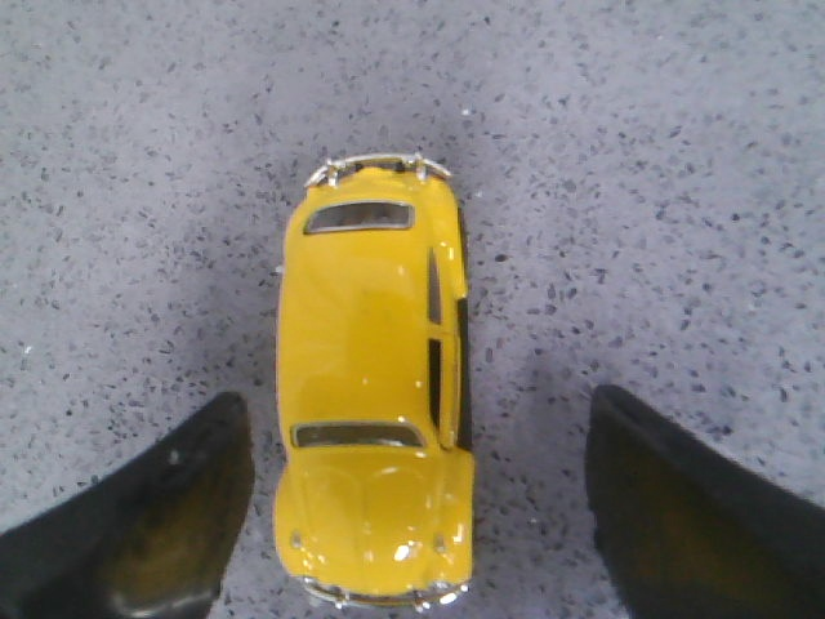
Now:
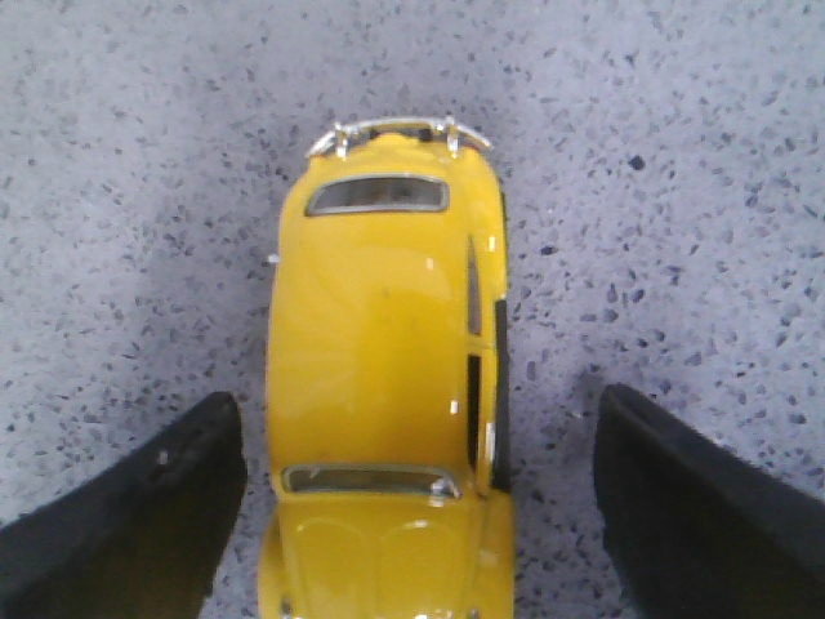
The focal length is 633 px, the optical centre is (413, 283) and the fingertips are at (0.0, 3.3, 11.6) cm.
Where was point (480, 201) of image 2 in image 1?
[441, 220]
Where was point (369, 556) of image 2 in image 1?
[358, 495]
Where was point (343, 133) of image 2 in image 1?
[333, 167]
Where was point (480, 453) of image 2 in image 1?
[442, 416]
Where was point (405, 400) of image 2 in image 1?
[382, 374]
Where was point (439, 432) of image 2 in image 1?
[408, 398]
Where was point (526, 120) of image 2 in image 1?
[481, 153]
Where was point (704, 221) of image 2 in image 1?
[623, 231]
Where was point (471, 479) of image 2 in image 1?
[435, 435]
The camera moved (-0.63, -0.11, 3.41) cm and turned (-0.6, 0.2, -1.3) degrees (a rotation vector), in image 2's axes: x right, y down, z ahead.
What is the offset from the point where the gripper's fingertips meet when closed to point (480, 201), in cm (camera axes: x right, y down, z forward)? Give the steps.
Same point in image 1: (441, 220)
Lens distortion: small
Corrected for the turn = (441, 220) rotated by (0.6, -0.2, 1.3) degrees = (440, 214)
Parallax in x = 440 - 480 = -40 px
Pixels from centre = 440 - 413 = 27 px
Depth = (focal length * move right - pixels from centre * move ahead) / parallax = (633 * (-0.63) - 27 * 3.41) / (-40) = (-398.79 - 92.07) / (-40) = -490.86 / (-40) = 12.3 cm
Right of the camera = (x - centre x) * depth / focal length = (480 - 413) * 12.3 / 633 = 1.3 cm
Down from the camera = (y - centre y) * depth / focal length = (201 - 283) * 12.3 / 633 = -1.6 cm
From the fingertips = (right, down, depth) - fingertips = (1.3, -1.6, 12.3) - (0.0, 3.3, 11.6) = (1.3, -4.9, 0.7) cm
Between the fingers? no
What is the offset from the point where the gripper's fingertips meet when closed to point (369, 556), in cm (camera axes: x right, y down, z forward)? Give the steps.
Same point in image 1: (358, 495)
Lens distortion: small
Corrected for the turn = (358, 495) rotated by (0.6, -0.2, 1.3) degrees = (351, 486)
Parallax in y = 486 - 556 = -70 px
Pixels from centre = 486 - 283 = 203 px
Depth = (focal length * move down - pixels from centre * move ahead) / parallax = (633 * (-0.11) - 203 * 3.41) / (-70) = (-69.63 - 692.23) / (-70) = -761.86 / (-70) = 10.9 cm
Right of the camera = (x - centre x) * depth / focal length = (369 - 413) * 10.9 / 633 = -0.8 cm
Down from the camera = (y - centre y) * depth / focal length = (556 - 283) * 10.9 / 633 = 4.7 cm
From the fingertips = (right, down, depth) - fingertips = (-0.8, 4.7, 10.9) - (0.0, 3.3, 11.6) = (-0.8, 1.4, -0.7) cm
Between the fingers? maybe
